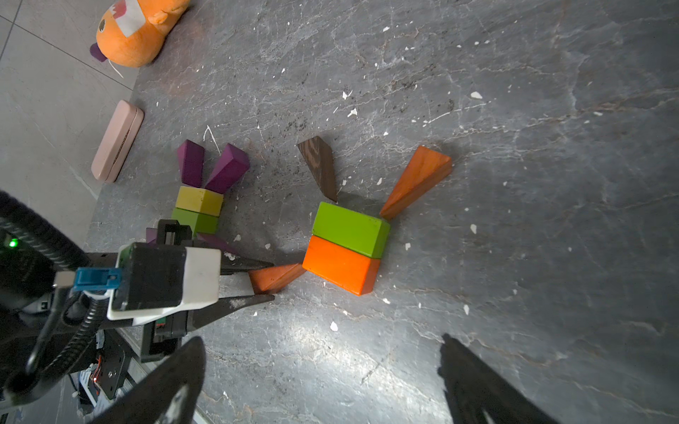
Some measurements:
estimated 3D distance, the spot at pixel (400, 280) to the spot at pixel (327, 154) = 13 centimetres
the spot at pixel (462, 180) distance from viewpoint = 19 centimetres
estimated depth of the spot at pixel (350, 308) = 22 centimetres
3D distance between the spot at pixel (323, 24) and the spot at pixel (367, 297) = 31 centimetres
